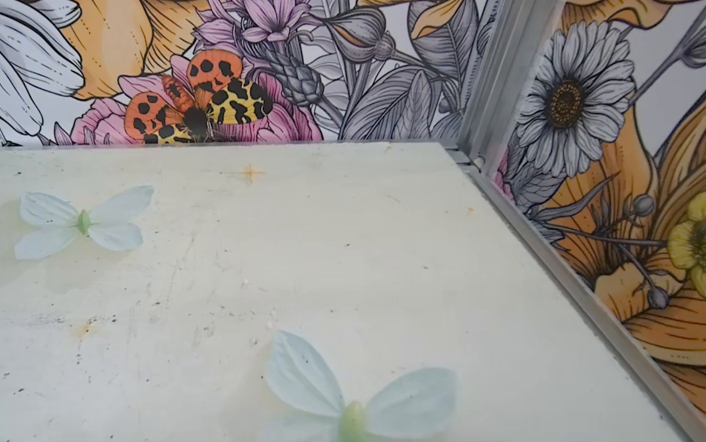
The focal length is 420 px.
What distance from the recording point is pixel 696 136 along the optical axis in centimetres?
33.1

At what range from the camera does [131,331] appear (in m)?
0.223

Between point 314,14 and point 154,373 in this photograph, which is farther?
point 314,14

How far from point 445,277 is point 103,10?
0.359 metres

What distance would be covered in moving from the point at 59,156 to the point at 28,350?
0.217 meters

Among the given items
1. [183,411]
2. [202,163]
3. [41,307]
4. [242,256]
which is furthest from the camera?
[202,163]

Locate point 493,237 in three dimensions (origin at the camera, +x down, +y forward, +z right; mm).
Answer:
(15, 355, 104)

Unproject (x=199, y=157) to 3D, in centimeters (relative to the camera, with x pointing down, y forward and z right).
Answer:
(-5.5, 38.6, -14.7)

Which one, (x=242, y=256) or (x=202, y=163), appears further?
(x=202, y=163)

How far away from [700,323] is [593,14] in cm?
23.9

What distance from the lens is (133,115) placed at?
41.1 cm

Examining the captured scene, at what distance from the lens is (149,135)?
0.426m

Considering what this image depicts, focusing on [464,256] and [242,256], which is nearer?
[242,256]

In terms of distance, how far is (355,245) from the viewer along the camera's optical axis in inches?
12.62

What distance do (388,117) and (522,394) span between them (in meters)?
0.324

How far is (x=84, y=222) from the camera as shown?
11.33 inches

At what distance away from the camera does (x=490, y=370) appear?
0.252m

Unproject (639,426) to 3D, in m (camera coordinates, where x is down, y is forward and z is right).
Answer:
(0.101, 0.243, 0.145)

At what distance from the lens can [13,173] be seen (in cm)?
32.2

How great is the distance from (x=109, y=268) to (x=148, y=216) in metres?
0.059

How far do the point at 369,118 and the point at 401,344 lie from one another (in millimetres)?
293

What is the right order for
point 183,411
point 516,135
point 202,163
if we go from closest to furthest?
1. point 183,411
2. point 202,163
3. point 516,135

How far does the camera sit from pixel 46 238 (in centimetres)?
26.9
